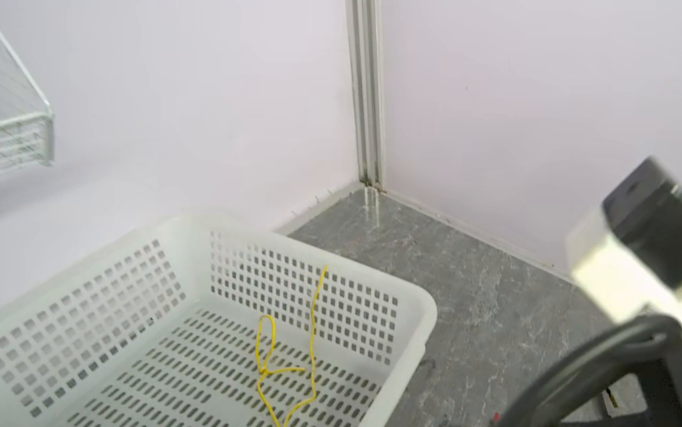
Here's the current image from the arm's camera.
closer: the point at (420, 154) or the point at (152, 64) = The point at (152, 64).
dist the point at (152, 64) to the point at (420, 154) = 392 mm.
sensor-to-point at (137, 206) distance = 612 mm.
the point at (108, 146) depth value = 569 mm.
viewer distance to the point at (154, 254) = 588 mm.
